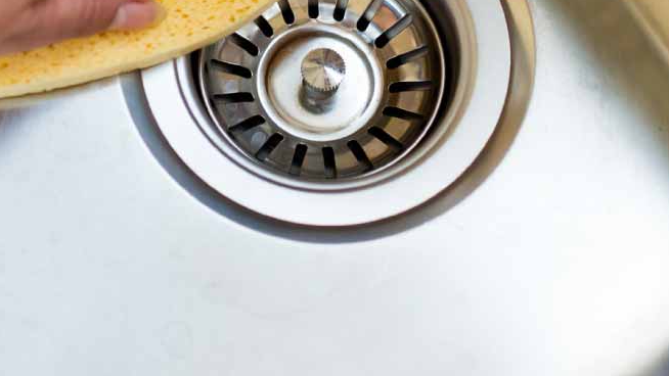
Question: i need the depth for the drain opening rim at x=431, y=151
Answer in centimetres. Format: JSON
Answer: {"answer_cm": 49.6}

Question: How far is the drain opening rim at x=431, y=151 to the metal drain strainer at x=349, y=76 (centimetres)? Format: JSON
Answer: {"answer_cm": 4.1}

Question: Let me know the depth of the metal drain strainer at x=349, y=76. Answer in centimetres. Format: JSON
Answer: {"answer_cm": 52.7}

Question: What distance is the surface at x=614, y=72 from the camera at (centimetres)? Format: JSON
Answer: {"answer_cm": 50.4}

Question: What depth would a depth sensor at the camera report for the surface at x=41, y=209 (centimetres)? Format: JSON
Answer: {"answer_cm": 49.9}

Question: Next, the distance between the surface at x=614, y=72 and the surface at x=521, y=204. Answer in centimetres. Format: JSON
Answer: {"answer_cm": 5.0}

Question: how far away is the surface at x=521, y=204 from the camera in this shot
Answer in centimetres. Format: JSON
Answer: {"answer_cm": 48.9}

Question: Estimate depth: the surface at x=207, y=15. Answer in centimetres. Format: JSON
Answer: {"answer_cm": 51.0}

